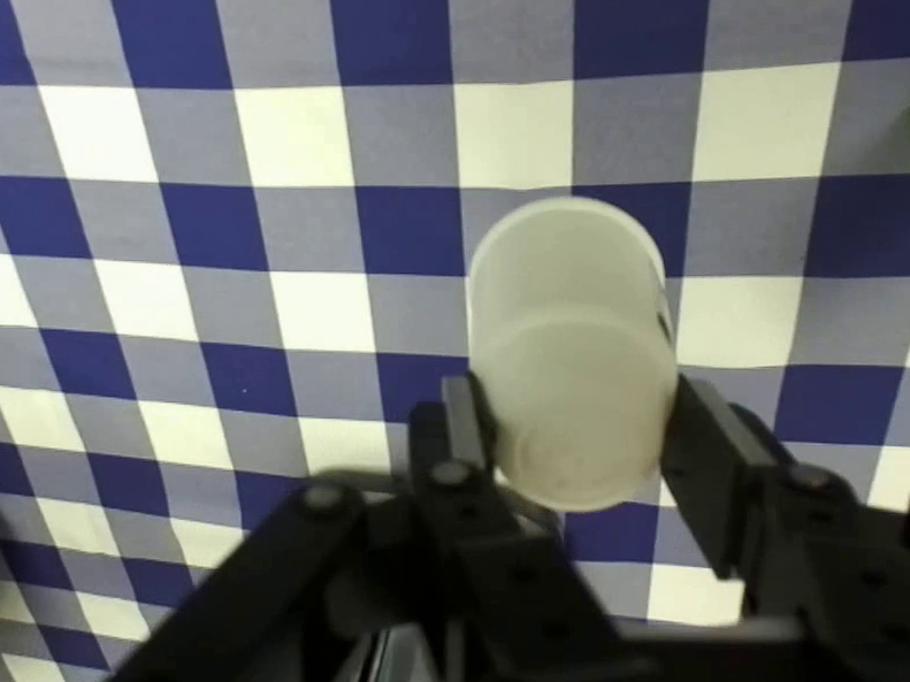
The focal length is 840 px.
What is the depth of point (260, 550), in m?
0.108
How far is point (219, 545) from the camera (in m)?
0.490
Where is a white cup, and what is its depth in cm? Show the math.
Location: (572, 347)
Endpoints: (470, 369), (674, 339)
Size in pixels = √((674 - 470)² + (369 - 339)²) = 206 px
Physical size ≈ 3.8 cm
Depth = focal length × physical size / size in pixels = 840 × 3.8 / 206 = 15.5 cm
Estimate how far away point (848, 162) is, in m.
0.304
